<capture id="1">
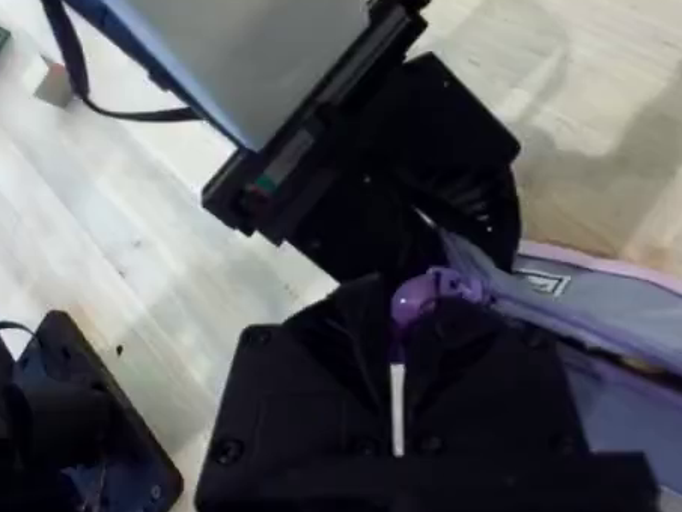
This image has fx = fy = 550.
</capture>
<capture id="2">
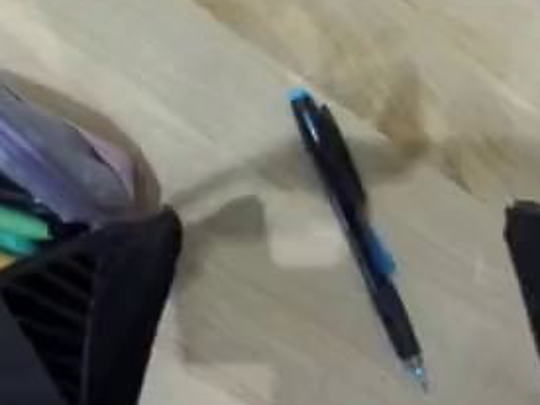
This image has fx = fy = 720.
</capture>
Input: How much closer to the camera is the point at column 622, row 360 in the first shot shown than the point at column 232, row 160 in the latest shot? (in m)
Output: 0.090
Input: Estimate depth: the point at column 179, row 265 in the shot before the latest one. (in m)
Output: 0.429
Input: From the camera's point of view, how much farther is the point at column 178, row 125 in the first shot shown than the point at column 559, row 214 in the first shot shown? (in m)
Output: 0.171
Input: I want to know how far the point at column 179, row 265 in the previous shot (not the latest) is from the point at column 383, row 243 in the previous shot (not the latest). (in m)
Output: 0.267
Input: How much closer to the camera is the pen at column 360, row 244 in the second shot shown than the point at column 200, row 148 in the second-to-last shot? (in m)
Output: 0.120
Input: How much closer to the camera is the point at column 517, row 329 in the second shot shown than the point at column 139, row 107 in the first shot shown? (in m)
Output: 0.162
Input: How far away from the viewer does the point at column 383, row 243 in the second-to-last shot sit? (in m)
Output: 0.199
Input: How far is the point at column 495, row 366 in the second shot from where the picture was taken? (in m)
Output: 0.328
